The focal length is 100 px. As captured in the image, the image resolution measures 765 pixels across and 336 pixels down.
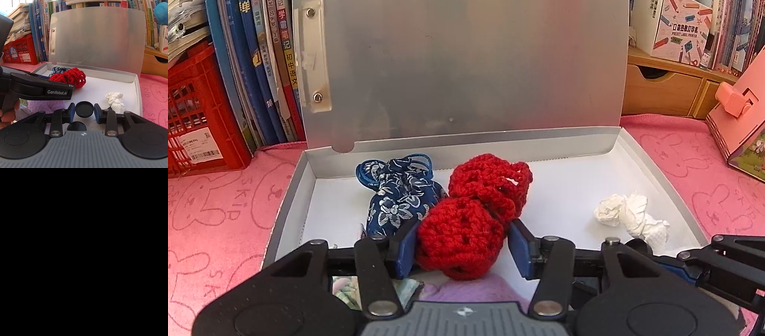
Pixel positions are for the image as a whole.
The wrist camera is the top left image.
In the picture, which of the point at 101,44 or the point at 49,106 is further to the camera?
the point at 101,44

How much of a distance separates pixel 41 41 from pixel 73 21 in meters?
0.169

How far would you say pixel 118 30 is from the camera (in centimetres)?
23.0

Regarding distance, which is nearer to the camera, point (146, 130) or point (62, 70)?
point (146, 130)

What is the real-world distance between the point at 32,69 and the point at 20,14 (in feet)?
0.844

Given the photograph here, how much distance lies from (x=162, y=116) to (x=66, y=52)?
1.110 ft

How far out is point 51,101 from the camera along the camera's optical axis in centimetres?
17.5

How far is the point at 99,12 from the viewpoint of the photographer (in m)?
0.226

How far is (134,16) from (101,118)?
272mm

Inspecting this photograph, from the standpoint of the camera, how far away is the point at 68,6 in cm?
25.9

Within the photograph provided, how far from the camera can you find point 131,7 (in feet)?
0.674

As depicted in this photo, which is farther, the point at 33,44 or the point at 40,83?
the point at 33,44

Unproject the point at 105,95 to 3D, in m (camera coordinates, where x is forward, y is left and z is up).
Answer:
(0.224, -0.051, -0.026)

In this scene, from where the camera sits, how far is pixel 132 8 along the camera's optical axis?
0.678ft

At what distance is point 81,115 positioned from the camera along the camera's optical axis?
14.2 centimetres

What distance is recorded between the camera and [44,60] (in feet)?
1.301

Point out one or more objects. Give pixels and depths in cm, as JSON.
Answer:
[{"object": "pink mat", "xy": [165, 100], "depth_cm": 19.1}, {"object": "round black disc", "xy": [84, 109], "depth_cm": 14.8}, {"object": "crumpled white tissue", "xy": [116, 99], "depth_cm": 16.6}]

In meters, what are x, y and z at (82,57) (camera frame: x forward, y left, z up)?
(0.299, 0.005, 0.083)
